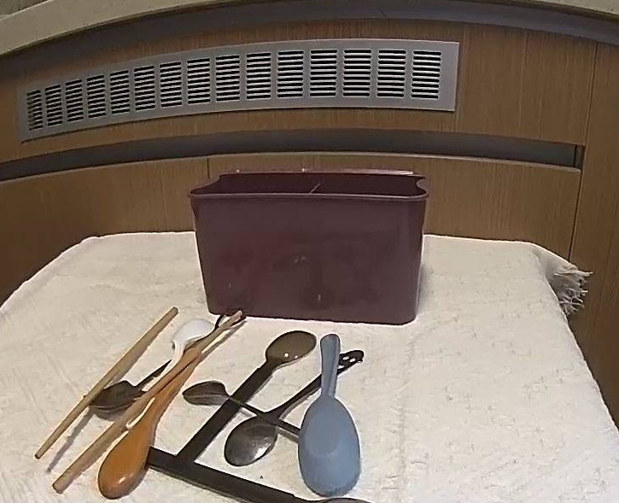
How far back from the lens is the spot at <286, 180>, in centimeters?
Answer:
47 cm
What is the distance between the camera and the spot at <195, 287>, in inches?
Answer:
20 in
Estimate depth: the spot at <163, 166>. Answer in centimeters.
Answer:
65 cm
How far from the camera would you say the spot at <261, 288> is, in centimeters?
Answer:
43 cm
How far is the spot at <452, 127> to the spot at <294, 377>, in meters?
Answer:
0.35 m
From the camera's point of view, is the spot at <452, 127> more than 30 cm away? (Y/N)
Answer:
Y
